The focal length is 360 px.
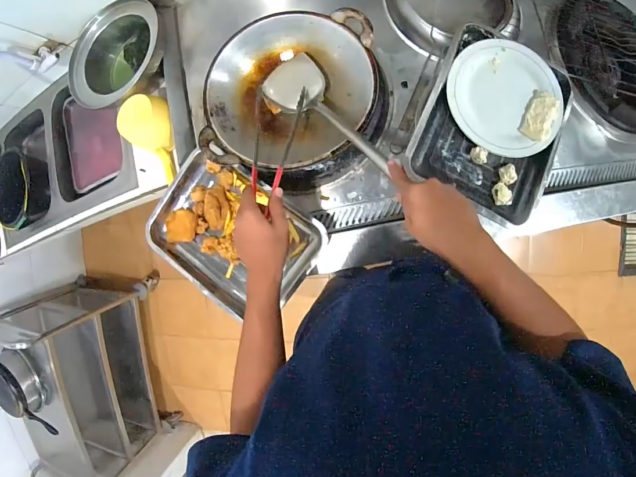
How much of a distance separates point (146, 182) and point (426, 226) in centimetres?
73.8

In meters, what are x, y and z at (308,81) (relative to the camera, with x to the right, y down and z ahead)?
(-0.017, -0.306, 0.647)

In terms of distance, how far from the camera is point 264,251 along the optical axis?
507 millimetres

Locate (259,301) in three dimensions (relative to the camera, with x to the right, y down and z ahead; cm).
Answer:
(-8.2, 8.7, 49.3)

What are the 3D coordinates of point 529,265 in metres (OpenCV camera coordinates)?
(0.951, 0.103, 1.404)

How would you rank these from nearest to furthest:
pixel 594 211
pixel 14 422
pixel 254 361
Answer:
pixel 254 361 < pixel 594 211 < pixel 14 422

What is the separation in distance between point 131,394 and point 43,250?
2.817 ft

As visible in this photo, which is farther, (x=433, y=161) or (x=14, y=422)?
(x=14, y=422)

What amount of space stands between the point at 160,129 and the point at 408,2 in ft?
2.027

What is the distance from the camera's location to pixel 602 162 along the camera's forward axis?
640 millimetres

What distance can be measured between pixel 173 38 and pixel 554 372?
959mm

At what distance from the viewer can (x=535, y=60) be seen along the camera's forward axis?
51.4 cm

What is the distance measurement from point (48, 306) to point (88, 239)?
42.0 cm

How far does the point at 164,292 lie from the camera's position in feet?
5.253

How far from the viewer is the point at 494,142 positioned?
1.857 feet

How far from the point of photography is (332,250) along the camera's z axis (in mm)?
1584

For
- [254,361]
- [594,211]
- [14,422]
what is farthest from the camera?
[14,422]

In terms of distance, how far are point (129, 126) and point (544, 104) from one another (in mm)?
855

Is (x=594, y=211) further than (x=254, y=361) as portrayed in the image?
Yes

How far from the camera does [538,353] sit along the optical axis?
1.026 feet

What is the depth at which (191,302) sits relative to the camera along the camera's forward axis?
5.349ft

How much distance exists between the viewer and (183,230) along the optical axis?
73.8 centimetres
